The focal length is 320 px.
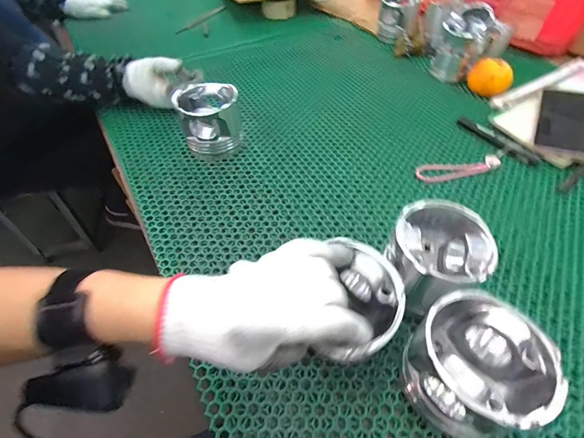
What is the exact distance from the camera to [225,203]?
0.455 m

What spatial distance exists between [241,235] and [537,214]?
0.403m

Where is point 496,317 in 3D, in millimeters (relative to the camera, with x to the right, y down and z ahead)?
(169, 82, 263)

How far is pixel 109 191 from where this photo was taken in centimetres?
110.9

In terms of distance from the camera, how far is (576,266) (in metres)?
0.382

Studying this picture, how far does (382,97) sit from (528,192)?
326 mm

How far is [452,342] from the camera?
0.287 meters

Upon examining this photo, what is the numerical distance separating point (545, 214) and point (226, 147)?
0.469 metres

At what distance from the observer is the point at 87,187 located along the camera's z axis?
105.8cm

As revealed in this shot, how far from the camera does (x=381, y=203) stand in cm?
45.0

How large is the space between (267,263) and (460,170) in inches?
14.74

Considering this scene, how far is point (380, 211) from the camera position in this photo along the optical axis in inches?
17.38

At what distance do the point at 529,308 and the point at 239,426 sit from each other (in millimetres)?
326

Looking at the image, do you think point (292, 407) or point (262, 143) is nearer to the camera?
point (292, 407)

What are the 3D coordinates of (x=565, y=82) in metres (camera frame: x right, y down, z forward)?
(0.506, -0.252, 0.587)

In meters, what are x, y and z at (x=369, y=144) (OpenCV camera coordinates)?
(0.132, -0.128, 0.545)

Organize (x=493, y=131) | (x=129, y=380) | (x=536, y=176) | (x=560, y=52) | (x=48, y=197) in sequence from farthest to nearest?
(x=48, y=197) > (x=560, y=52) > (x=493, y=131) > (x=536, y=176) > (x=129, y=380)

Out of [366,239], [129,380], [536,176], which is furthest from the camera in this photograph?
[536,176]

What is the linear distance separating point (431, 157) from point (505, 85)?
255 mm

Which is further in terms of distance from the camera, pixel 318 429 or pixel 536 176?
pixel 536 176

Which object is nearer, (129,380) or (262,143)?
(129,380)

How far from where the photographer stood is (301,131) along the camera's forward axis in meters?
0.569

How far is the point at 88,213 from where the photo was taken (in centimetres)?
119.1
